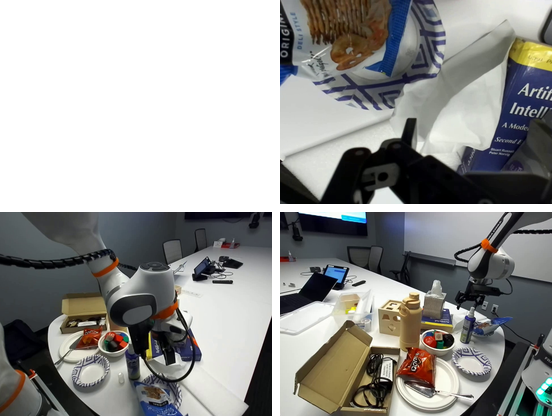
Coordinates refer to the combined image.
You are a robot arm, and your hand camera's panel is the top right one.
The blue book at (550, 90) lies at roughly 23.1 cm from the camera.
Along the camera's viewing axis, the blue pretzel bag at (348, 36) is 17.7 cm out.
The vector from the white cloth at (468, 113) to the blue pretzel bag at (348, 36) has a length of 13.3 cm.
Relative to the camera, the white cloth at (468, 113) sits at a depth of 21.4 cm.
